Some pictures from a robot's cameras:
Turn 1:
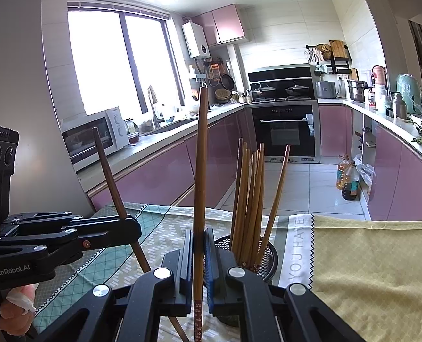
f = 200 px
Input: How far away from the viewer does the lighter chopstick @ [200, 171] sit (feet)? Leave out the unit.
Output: 0.4
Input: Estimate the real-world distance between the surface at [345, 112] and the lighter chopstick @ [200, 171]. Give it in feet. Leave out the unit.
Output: 7.9
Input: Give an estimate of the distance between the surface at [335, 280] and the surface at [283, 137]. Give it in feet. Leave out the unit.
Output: 7.5
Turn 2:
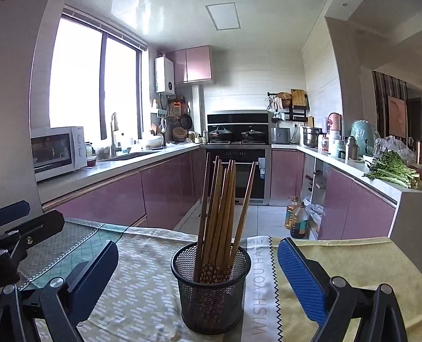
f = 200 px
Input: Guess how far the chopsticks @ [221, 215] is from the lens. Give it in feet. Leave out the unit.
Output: 0.8
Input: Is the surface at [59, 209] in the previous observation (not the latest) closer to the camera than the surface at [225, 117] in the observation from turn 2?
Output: yes
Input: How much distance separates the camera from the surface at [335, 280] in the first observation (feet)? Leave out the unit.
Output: 0.7
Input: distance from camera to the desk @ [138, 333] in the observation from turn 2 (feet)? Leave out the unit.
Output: 0.6
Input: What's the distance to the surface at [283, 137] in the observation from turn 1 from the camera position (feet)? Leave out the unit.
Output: 7.6
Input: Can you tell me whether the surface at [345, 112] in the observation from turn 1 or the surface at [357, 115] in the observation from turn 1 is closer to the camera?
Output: surface at [357, 115] in the observation from turn 1
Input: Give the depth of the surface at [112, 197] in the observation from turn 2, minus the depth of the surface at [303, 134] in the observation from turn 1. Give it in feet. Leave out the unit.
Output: -4.1
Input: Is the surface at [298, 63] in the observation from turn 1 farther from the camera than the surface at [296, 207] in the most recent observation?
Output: yes
